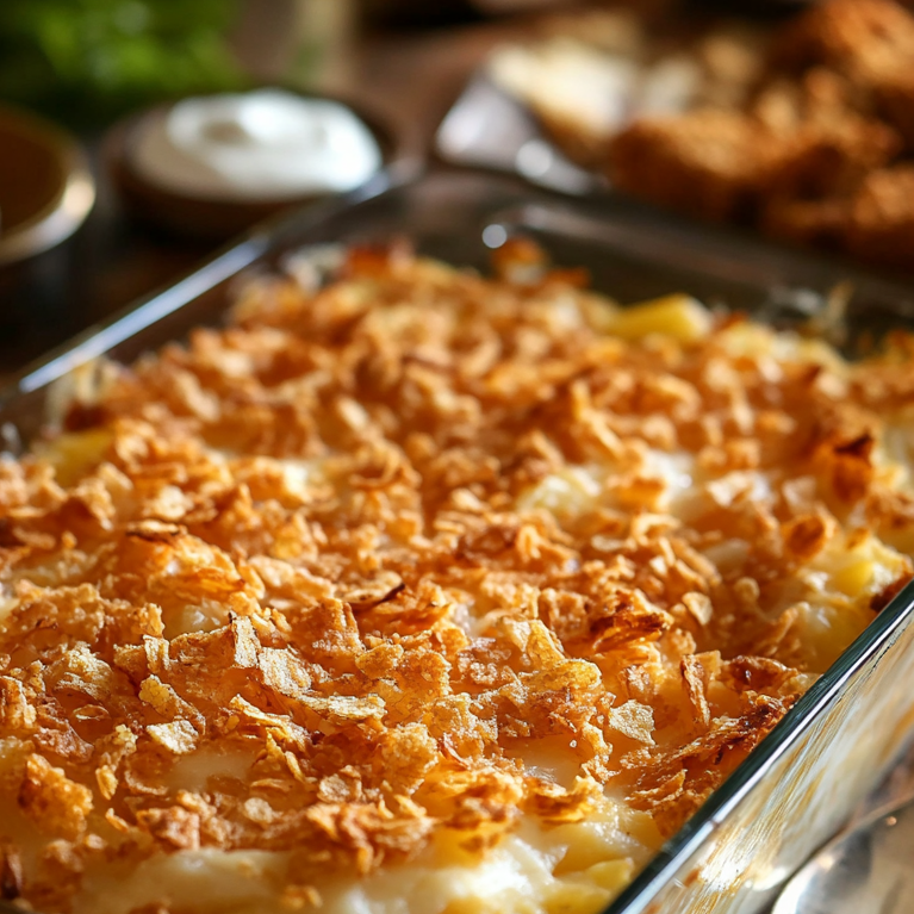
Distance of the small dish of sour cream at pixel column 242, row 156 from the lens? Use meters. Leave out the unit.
0.914
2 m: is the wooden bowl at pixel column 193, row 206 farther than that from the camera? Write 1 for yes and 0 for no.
0
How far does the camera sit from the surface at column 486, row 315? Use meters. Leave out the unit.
0.799
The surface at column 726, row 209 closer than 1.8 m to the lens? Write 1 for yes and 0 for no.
1
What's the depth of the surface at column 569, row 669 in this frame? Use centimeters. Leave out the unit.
64.0
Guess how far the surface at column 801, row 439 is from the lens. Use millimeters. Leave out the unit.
732
